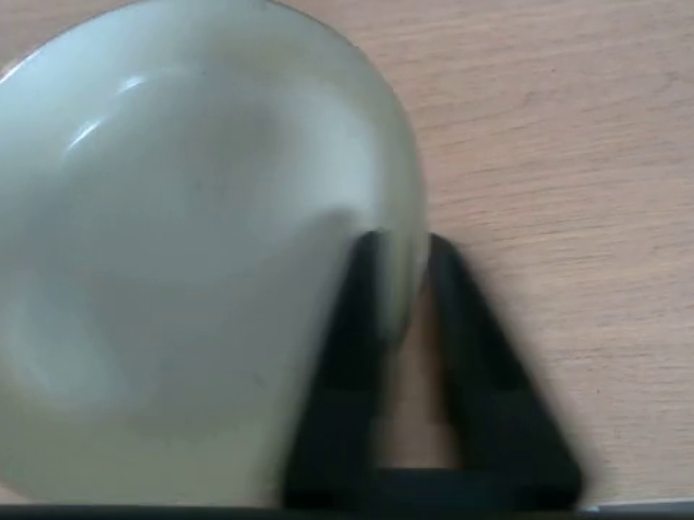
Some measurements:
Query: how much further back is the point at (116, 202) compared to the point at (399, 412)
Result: 2.6 cm
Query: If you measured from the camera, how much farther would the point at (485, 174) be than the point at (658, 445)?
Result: 3.4 cm
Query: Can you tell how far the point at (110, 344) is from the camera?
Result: 15.5 cm
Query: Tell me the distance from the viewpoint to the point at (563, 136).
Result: 16.5 cm
